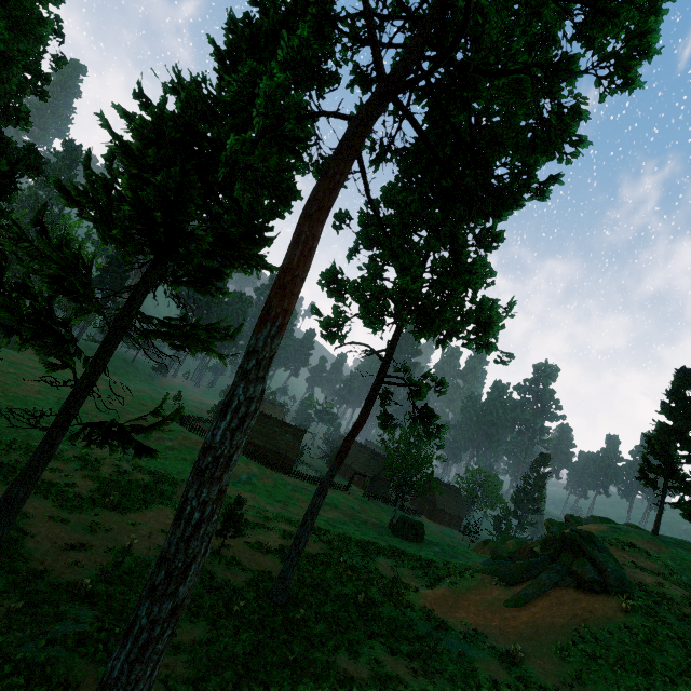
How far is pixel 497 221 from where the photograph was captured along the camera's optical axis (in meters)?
15.9

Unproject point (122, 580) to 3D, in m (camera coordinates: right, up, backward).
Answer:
(-10.26, -10.81, -15.91)

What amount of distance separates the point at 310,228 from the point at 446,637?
21820mm

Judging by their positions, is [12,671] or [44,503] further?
[44,503]

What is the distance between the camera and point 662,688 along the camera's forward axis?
49.0 feet

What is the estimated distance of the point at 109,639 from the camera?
424 inches

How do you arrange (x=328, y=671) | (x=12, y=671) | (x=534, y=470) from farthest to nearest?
(x=534, y=470)
(x=328, y=671)
(x=12, y=671)

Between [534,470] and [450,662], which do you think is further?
[534,470]

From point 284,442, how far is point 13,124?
2076 inches

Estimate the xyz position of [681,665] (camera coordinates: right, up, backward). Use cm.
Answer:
(1542, -1468, -1584)

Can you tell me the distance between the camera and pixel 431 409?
21016 mm

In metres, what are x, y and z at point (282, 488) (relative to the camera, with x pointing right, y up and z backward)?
(-8.49, -19.23, -46.44)

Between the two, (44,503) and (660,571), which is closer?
(44,503)

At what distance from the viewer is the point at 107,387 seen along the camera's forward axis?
60812mm

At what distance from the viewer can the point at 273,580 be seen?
20422mm

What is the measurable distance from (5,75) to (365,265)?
18.4 meters

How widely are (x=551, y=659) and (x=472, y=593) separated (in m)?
6.76

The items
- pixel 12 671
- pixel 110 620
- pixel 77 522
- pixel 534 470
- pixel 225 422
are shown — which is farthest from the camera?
pixel 534 470

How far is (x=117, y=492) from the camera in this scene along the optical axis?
25531 mm

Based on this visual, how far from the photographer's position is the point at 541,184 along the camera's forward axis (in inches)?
614

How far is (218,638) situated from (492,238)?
21.4m

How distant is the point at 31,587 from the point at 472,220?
25.7 metres

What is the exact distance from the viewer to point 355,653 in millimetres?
15039
